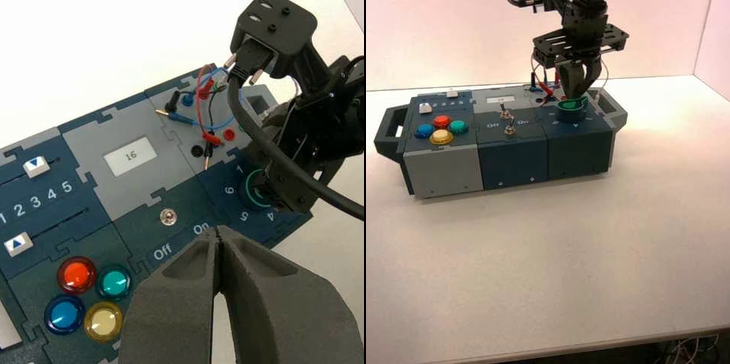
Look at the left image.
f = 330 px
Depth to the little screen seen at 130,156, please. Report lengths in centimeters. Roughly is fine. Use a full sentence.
Relative to the camera, the little screen seen at 130,156 sits at a depth of 34 centimeters.

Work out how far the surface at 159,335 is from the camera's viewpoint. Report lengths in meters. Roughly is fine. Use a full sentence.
The distance between the lens and the surface at 159,335 is 0.07 meters.

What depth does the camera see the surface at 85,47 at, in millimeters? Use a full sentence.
In this image, the depth of the surface at 85,47 is roughly 424 millimeters.

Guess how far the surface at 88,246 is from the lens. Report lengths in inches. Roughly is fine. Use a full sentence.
Looking through the camera, the surface at 88,246 is about 12 inches away.

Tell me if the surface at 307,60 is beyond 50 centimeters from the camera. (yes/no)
no

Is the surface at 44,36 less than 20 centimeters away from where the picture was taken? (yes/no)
no

